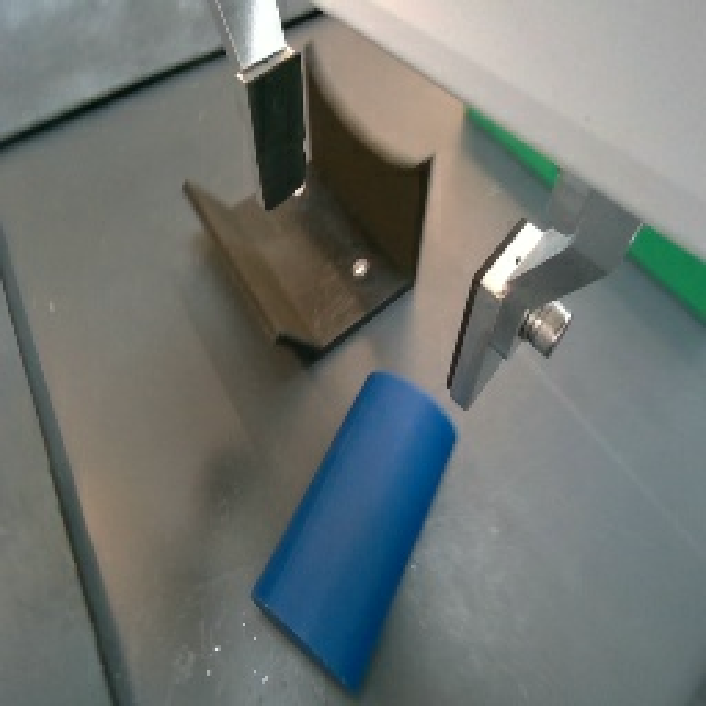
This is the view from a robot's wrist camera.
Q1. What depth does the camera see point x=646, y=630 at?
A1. Maybe 194 millimetres.

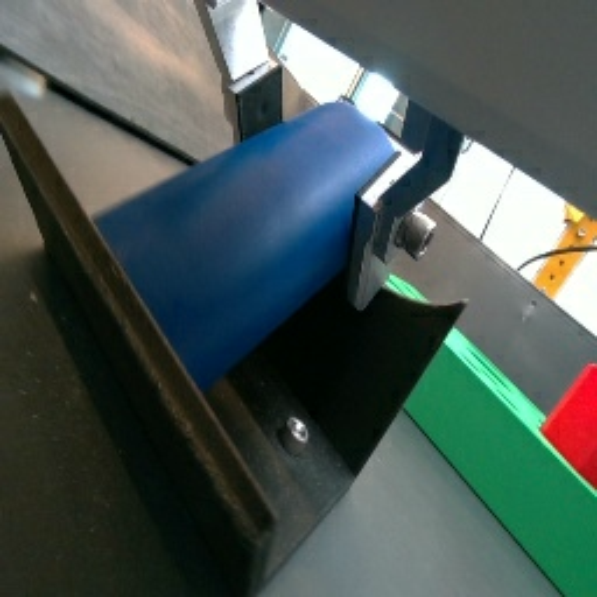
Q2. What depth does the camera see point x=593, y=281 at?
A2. Maybe 1947 millimetres.

